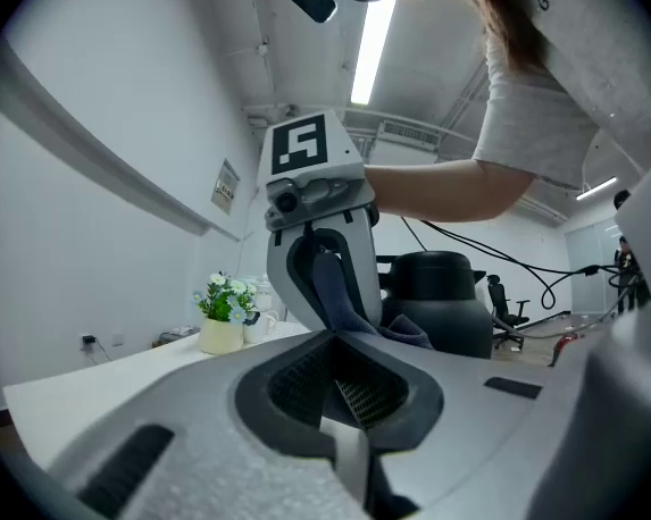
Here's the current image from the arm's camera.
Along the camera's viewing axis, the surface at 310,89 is 62.5 in out.
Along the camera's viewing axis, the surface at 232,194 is 76.4 in out.
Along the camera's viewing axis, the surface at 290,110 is 63.6 in out.
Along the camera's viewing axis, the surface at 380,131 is 74.6 in out.
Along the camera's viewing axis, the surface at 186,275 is 56.7 in out.
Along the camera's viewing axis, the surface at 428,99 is 60.6 in out.
